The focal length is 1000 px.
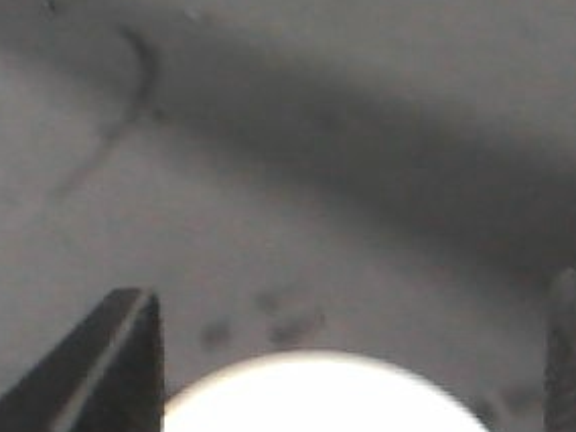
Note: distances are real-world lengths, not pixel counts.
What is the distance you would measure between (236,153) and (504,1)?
215 millimetres

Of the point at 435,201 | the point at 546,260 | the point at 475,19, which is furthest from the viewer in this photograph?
the point at 475,19

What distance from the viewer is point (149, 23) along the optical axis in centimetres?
54.4

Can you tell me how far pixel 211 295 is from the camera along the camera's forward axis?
36.8cm

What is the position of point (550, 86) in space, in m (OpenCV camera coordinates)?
(0.130, -0.064, 0.483)

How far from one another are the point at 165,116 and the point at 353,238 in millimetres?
124

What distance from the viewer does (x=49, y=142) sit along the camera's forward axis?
45.0 cm

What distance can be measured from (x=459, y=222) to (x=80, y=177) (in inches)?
6.30

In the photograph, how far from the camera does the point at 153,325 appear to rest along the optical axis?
12.0 centimetres

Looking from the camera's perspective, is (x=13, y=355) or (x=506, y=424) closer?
(x=506, y=424)

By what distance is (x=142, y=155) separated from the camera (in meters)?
0.440

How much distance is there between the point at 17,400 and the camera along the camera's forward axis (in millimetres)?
98

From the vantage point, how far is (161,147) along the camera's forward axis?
1.463 feet

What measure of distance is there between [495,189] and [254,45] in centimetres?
16.9

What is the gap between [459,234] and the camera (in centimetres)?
39.3

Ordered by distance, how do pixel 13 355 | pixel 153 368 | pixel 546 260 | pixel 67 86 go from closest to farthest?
1. pixel 153 368
2. pixel 13 355
3. pixel 546 260
4. pixel 67 86

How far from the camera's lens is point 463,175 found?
0.424 meters

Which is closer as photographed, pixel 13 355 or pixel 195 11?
pixel 13 355

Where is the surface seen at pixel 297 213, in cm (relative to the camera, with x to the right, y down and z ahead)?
(0.4, -0.1, 40.4)

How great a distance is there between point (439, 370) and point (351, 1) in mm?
289

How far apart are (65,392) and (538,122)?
1.275 feet

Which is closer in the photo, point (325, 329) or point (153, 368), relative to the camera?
point (153, 368)

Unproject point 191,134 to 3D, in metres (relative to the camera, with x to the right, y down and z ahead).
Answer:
(-0.043, -0.037, 0.453)
